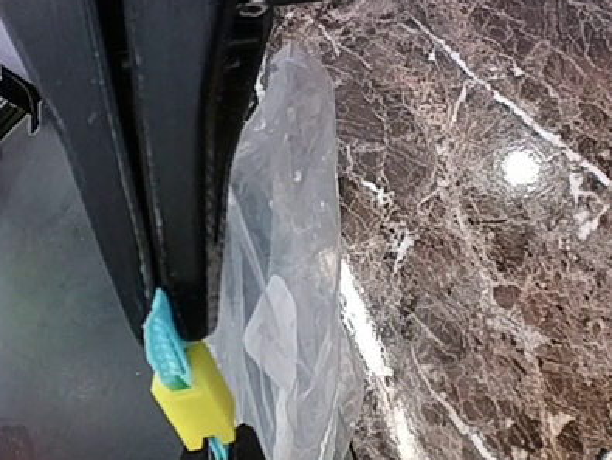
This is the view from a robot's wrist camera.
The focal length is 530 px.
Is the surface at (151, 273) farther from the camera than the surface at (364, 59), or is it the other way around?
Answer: the surface at (364, 59)
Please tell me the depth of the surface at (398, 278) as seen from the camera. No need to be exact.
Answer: 354 millimetres
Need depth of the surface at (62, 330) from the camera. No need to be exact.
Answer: 499 millimetres
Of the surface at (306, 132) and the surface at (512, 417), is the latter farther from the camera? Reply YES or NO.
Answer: NO
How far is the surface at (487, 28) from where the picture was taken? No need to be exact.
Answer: 376 millimetres
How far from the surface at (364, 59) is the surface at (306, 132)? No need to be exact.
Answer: 79 millimetres
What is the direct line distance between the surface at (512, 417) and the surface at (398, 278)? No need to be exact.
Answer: 119 millimetres
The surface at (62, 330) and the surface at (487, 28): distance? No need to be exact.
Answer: 484 millimetres
